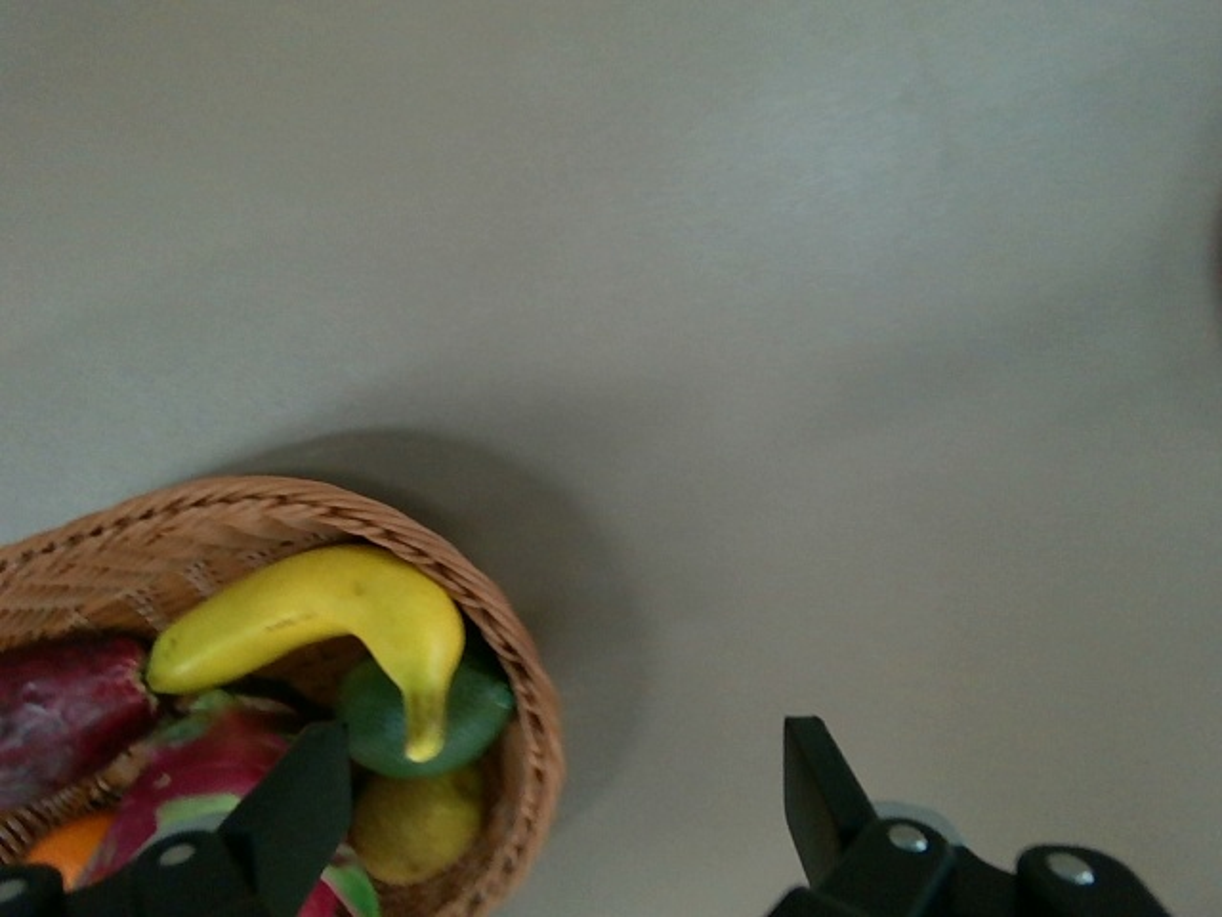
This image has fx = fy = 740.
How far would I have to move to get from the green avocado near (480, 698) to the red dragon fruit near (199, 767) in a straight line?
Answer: 11.3 cm.
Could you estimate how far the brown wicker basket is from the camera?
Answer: 32.2 cm.
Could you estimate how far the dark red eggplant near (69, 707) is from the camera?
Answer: 31.2 cm.
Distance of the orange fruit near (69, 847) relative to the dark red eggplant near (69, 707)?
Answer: 5.7 cm.
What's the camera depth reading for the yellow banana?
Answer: 28.3 cm.
